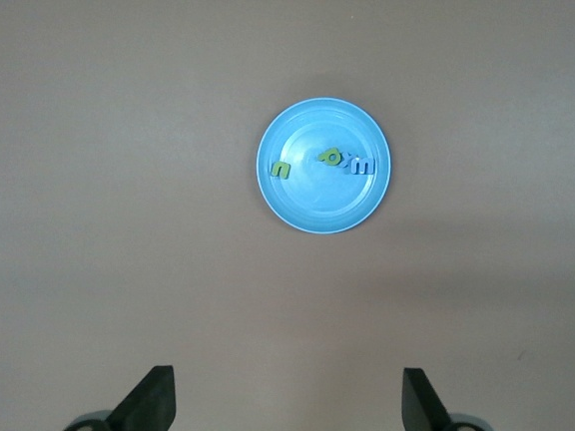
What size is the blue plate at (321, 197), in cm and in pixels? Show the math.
Actual span ≈ 19.9 cm
Edge pixels: (323, 98), (323, 232)
Apparent span = 232 - 98 = 134 px
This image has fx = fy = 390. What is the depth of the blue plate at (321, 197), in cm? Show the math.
Distance from the camera = focal length * actual span / apparent span = 390 * 19.9 / 134 = 57.9 cm
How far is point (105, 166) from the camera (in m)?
0.61
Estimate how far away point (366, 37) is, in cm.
56.5
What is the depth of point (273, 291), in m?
0.64
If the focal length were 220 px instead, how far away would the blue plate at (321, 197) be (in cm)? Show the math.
Distance from the camera = focal length * actual span / apparent span = 220 * 19.9 / 134 = 32.7 cm
